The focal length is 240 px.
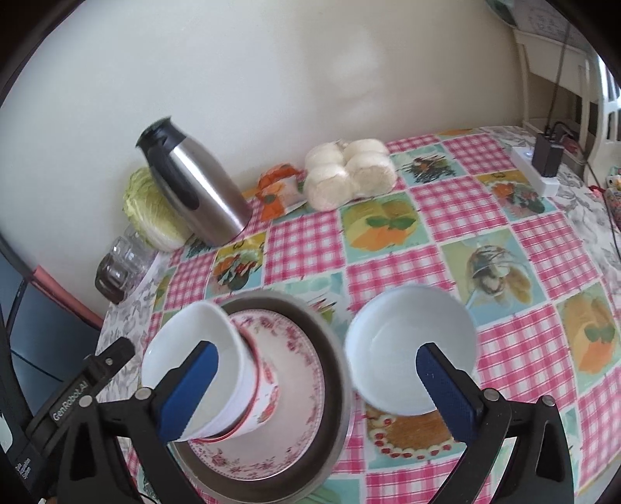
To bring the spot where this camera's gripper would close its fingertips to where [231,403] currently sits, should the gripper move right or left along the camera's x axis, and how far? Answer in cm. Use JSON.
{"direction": "left", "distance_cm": 5.4}

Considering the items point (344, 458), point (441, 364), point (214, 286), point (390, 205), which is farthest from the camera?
point (214, 286)

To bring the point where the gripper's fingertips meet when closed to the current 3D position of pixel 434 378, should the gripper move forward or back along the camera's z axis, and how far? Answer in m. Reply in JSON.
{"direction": "back", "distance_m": 0.045}

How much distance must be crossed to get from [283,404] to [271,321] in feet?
0.287

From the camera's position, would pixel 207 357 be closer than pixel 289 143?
Yes

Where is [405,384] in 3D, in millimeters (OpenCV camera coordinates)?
(80, 98, 185)

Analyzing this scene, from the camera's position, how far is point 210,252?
0.458 m

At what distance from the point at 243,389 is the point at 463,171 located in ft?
1.454

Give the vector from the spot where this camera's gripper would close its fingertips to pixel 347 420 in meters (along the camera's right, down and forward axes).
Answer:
(0.023, 0.074, 0.025)

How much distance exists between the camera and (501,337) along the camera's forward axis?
188 mm

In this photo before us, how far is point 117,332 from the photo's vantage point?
45.4cm

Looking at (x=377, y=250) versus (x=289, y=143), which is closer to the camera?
(x=377, y=250)

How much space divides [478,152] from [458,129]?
4.40 inches

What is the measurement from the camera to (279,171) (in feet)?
1.475

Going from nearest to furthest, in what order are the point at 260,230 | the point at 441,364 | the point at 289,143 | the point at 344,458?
the point at 441,364 → the point at 344,458 → the point at 260,230 → the point at 289,143

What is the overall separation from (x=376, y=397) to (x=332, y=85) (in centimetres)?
53.5

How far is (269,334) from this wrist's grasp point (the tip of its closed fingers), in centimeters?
13.5

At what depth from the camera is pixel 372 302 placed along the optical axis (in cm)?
21.3

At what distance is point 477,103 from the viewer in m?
0.368

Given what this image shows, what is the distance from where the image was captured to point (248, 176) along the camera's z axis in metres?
0.548

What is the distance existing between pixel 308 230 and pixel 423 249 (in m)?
0.179

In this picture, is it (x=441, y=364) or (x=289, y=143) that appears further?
(x=289, y=143)

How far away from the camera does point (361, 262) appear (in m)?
0.307

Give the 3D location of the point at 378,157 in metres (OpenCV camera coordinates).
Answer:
(0.095, -0.173, 0.318)

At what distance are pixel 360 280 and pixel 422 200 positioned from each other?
16.4 cm

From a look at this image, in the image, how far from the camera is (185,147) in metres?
0.319

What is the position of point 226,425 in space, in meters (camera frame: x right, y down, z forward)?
(-0.062, 0.107, 0.134)
